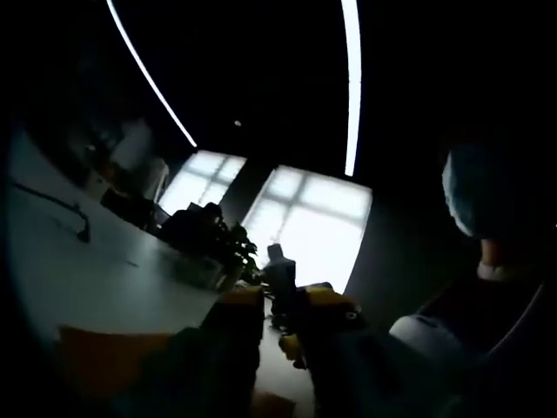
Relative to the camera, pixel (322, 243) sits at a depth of 9 feet.
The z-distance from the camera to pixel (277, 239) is 9 feet.
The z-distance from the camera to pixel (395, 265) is 7 feet.
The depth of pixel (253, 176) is 12 feet.
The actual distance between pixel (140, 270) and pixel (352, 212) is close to 9 feet.
